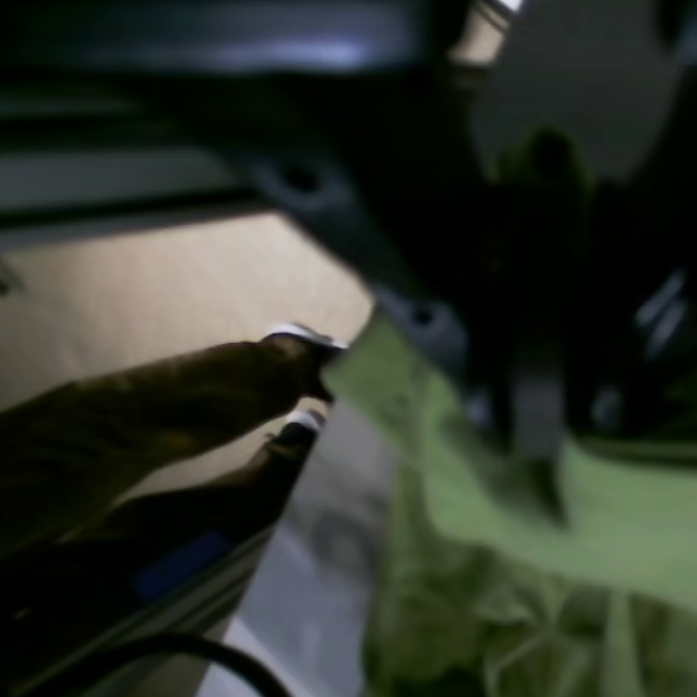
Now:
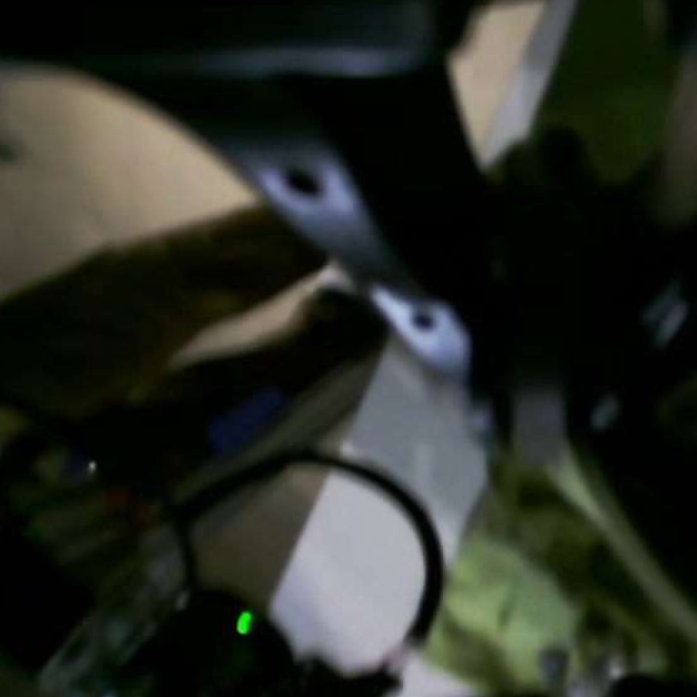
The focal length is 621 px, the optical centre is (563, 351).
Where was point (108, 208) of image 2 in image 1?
[92, 341]
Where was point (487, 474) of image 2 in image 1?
[376, 664]
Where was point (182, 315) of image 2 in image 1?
[133, 456]
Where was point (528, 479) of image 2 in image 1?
[414, 675]
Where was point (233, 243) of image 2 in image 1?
[200, 382]
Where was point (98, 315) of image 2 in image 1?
[42, 455]
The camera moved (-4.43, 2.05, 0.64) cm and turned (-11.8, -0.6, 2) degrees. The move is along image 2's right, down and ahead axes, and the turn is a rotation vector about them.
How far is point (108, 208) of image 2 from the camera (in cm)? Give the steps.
Same point in image 1: (92, 341)
Lens distortion: too large to triangulate
Depth ~ 152.7 cm
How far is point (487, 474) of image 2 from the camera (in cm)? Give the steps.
Same point in image 1: (376, 664)
Lens distortion: too large to triangulate
Depth ~ 35.7 cm
